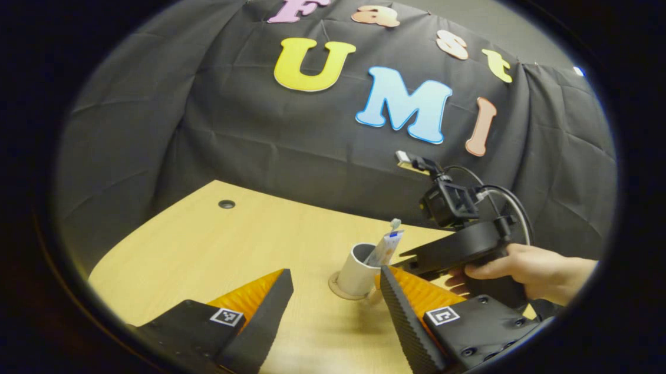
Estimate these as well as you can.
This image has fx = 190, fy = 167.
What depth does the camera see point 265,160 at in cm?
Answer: 84.1 centimeters
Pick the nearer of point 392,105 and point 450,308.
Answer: Point 450,308
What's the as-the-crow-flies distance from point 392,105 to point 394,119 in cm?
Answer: 7.7 centimeters
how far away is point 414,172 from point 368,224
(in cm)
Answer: 37.9 centimeters
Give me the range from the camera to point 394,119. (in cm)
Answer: 77.4 centimeters
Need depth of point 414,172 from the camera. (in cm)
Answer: 84.6 centimeters
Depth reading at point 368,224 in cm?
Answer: 70.1 centimeters
